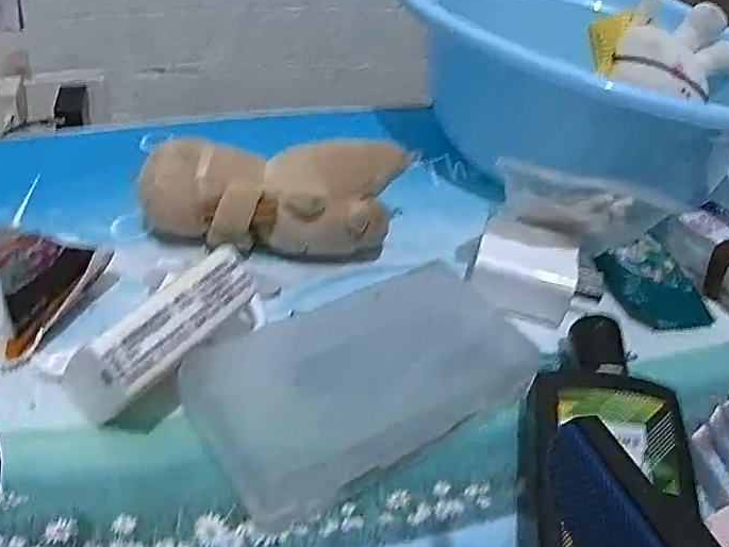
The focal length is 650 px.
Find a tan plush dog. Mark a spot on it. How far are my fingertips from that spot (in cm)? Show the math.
Where the fingertips would meet: at (268, 398), depth ≈ 13.1 cm
Tan plush dog: at (310, 202), depth ≈ 26.4 cm
Forward = object depth − fingertip depth = 26.4 − 13.1 = 13.3 cm
Right of the fingertips ≈ 1.7 cm
Down from the fingertips ≈ -4.5 cm
Distance = √(forward² + right² + down²) = √(13.3² + 1.7² + (-4.5)²) = 14.1 cm
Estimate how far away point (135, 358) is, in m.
0.188
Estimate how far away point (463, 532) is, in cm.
18.6
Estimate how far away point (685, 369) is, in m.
0.241
